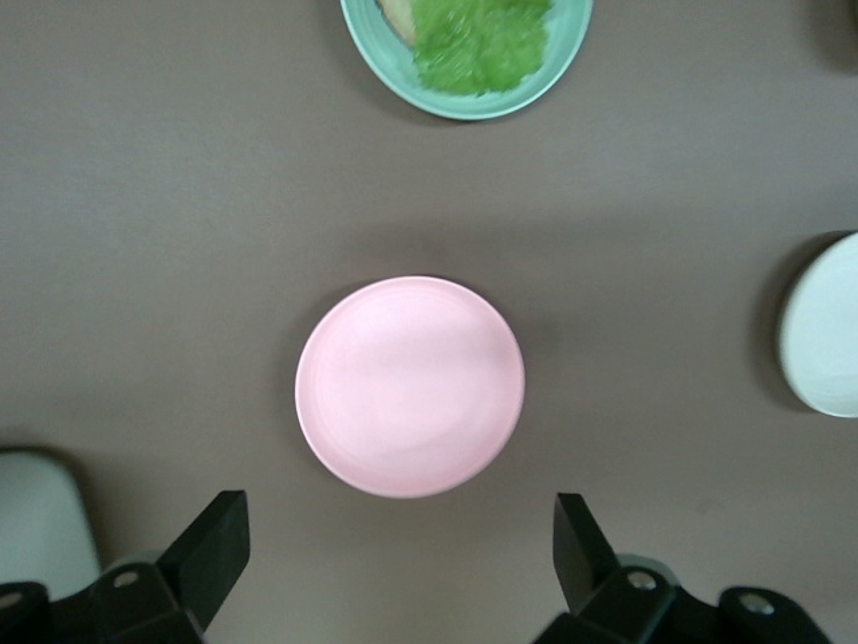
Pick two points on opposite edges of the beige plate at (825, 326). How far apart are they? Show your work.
Real span ≈ 16.1 cm
Opposite edges: (817, 256), (817, 411)
Span in pixels = 411 − 256 = 155 px
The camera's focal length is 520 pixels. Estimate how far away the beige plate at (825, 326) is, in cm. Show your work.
Distance = focal length × real span / span in pixels = 520 × 16.1 / 155 = 54.0 cm
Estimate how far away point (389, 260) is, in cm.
45.2
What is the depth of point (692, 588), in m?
0.587
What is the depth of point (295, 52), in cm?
40.5
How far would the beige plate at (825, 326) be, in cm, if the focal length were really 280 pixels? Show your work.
Distance = focal length × real span / span in pixels = 280 × 16.1 / 155 = 29.1 cm
